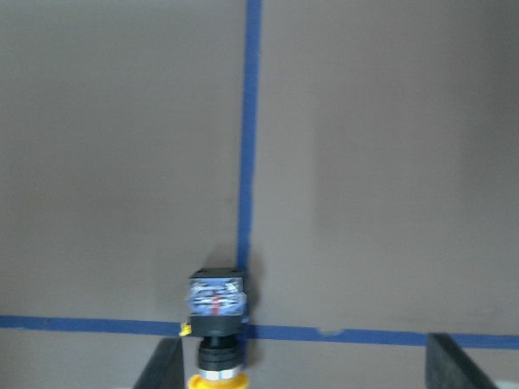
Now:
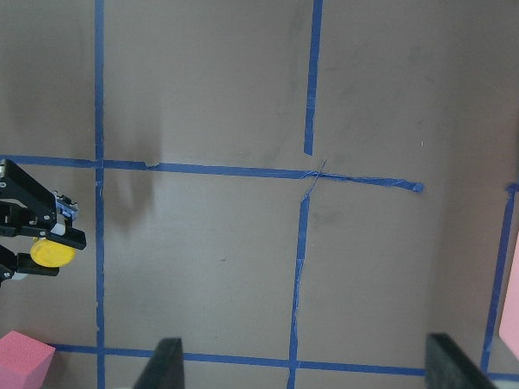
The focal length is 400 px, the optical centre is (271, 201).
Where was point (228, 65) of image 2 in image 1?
[471, 165]
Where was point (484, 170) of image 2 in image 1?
out of view
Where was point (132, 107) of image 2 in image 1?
[300, 237]
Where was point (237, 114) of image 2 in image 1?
[483, 245]
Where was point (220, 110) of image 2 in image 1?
[455, 240]
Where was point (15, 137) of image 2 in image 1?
[98, 289]
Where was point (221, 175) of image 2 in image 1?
hidden
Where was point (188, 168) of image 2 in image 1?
[396, 337]
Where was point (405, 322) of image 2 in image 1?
out of view
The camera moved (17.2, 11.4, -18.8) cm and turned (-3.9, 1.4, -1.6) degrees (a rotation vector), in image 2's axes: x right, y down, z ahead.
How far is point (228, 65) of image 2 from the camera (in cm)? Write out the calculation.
Match in image 1: (471, 165)
Lens distortion: small
With the camera's turn undone = (471, 165) rotated by (3.9, -1.4, 1.6) degrees = (462, 143)
Disparity in x = 462 - 228 = 234 px
Pixels from centre = 462 - 271 = 191 px
Depth = (focal length * move right - pixels from centre * move ahead) / disparity = (400 * 17.2 - 191 * (-18.8)) / 234 = (6880 - (-3590.8)) / 234 = 10470.8 / 234 = 44.7 cm
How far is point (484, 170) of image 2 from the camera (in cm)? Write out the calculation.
Match in image 1: out of view, so can't triangulate
Depth ~ 45.5 cm
